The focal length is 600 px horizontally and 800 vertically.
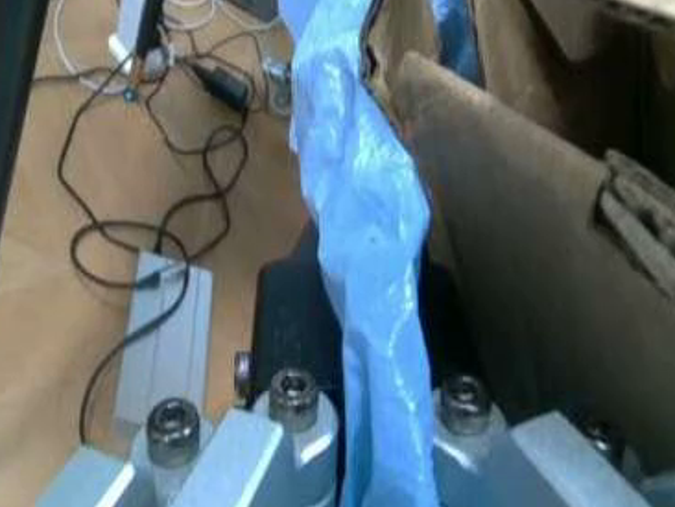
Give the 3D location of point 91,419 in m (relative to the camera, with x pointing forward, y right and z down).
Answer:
(0.868, -0.370, 0.187)

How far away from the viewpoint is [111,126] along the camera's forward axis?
1.175m

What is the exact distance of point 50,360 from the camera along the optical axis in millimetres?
886

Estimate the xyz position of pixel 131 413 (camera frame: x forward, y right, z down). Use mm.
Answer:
(859, -304, 178)

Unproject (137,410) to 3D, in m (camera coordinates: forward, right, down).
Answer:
(0.866, -0.298, 0.175)

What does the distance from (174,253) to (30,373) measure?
1.010ft

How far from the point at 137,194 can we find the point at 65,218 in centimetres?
14.3

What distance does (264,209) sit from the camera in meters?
1.254

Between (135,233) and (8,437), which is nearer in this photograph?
(8,437)

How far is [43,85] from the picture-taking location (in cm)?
114.7

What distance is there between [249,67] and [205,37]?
12.1 cm

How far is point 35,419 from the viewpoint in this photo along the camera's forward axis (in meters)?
0.835

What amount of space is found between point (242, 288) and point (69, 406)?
35.8 centimetres

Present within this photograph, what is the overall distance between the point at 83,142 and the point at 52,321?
0.321 metres

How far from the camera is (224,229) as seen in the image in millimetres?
1176

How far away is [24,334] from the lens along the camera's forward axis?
34.95 inches

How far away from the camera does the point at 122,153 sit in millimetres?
1155

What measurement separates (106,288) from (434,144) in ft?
3.174

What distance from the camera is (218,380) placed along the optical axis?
39.25 inches
